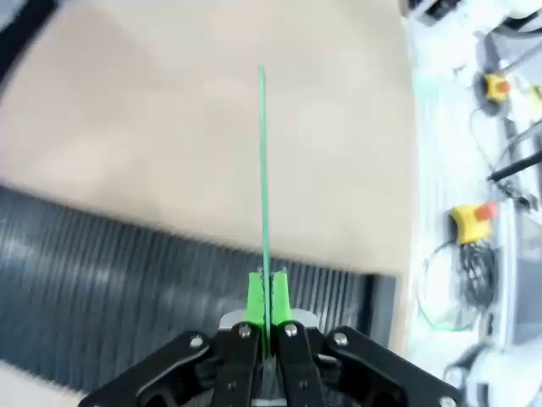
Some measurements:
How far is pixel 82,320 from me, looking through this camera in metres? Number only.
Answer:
0.237
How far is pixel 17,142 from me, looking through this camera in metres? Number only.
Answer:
0.269
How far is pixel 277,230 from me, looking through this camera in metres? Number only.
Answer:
0.338
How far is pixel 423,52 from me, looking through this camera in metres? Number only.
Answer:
0.704
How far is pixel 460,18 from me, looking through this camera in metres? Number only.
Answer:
0.569
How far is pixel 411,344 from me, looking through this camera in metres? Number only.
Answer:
0.513
